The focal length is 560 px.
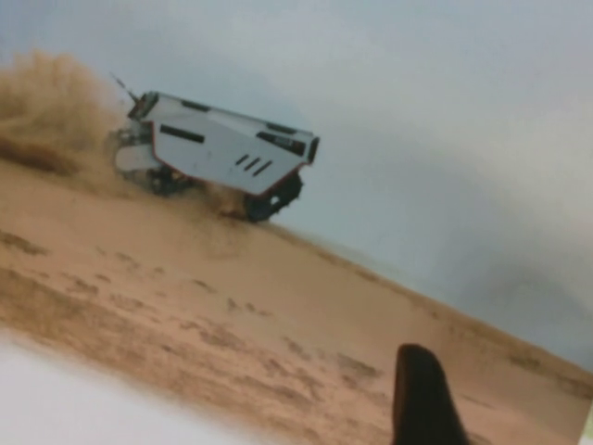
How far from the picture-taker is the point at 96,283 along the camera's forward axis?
159 mm

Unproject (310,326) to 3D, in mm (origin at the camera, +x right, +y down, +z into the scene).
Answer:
(4, 24, 143)

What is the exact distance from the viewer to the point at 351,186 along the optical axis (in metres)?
0.139

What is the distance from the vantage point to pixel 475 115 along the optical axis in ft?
0.432

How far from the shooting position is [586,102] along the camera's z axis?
0.415 feet

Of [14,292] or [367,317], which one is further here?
[14,292]

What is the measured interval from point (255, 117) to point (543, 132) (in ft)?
0.227

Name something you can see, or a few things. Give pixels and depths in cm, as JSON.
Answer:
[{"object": "sand", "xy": [233, 307], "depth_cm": 14.8}, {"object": "rover", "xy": [218, 153], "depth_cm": 14.9}]

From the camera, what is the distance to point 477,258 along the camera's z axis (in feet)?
0.433

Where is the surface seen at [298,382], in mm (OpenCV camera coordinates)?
(1, 38, 144)

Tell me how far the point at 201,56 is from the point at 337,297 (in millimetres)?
73

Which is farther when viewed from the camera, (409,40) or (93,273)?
(93,273)

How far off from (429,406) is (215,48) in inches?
4.12

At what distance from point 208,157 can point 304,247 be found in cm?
3.5

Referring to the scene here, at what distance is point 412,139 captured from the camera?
0.135m

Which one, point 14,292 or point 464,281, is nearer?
point 464,281

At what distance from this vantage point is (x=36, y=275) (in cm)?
16.4

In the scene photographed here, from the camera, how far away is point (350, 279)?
0.140 meters
